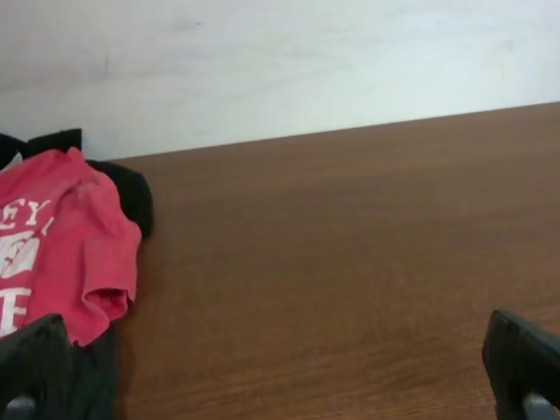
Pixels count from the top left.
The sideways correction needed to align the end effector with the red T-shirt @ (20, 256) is 0.22 m left.
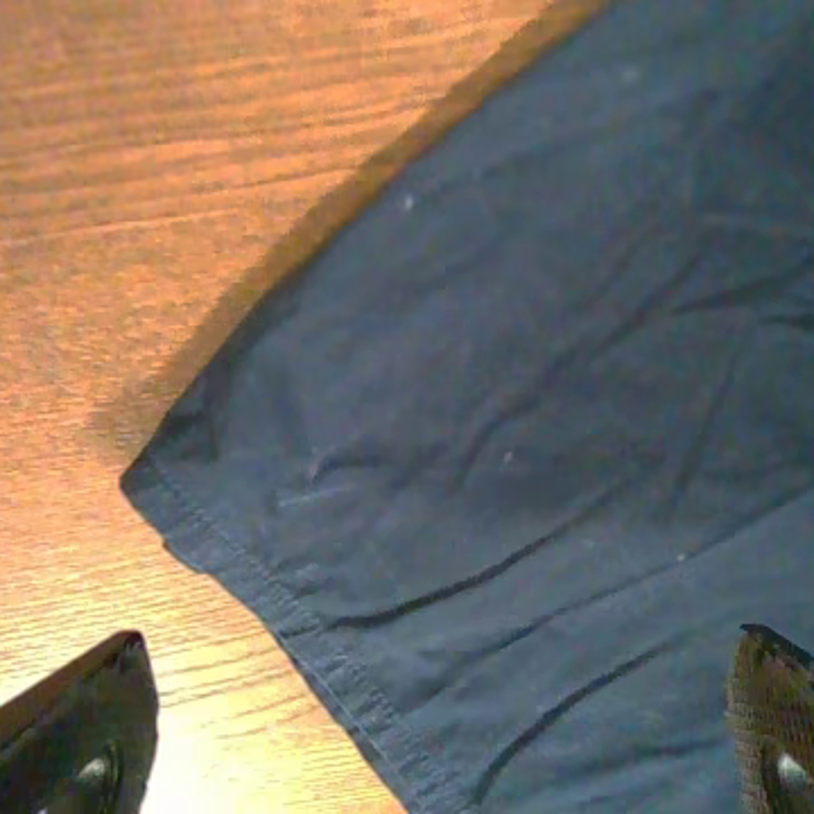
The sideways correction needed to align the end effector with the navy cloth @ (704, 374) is 0.08 m right.
